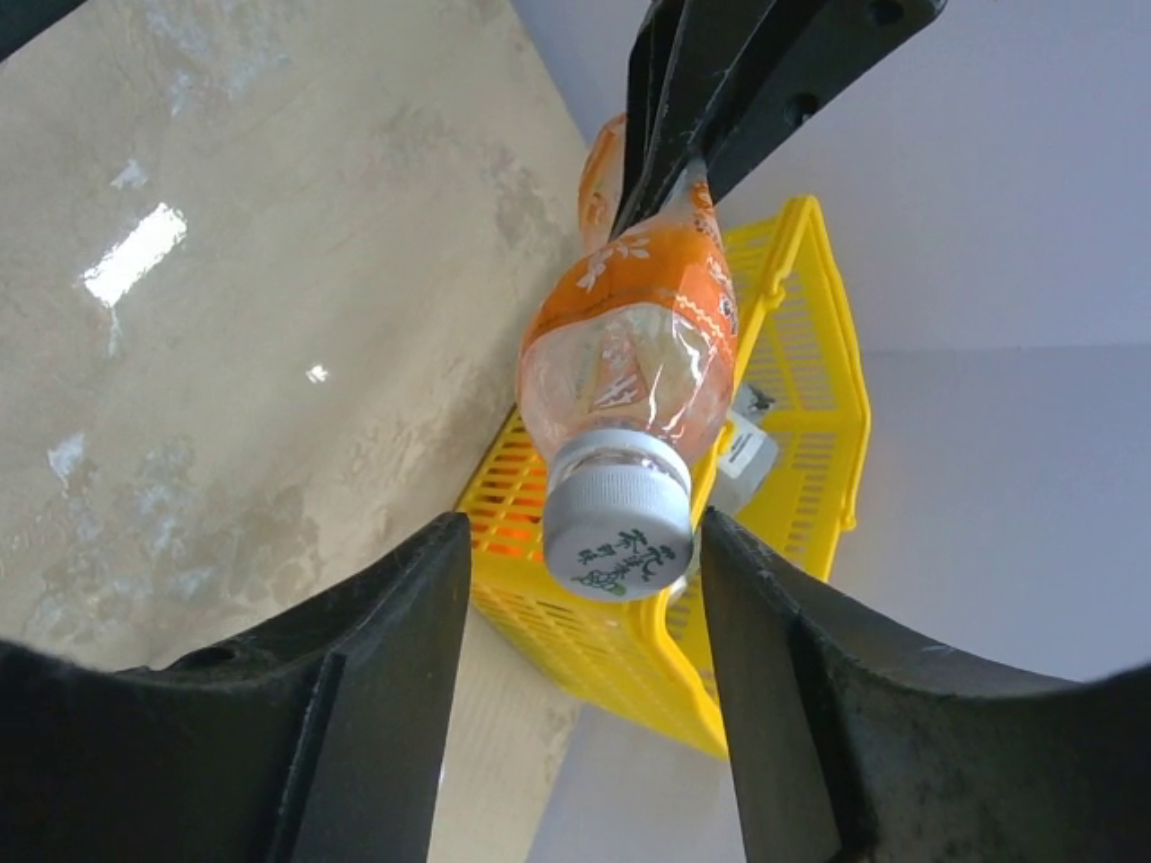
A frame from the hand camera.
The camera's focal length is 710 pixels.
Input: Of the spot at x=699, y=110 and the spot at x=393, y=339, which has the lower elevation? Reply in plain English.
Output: The spot at x=393, y=339 is lower.
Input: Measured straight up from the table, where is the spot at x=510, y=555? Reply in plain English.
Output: It's 9.6 cm up.
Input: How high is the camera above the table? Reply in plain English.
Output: It's 44.2 cm up.
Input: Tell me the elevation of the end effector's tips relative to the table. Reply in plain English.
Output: The drop is 35.6 cm.
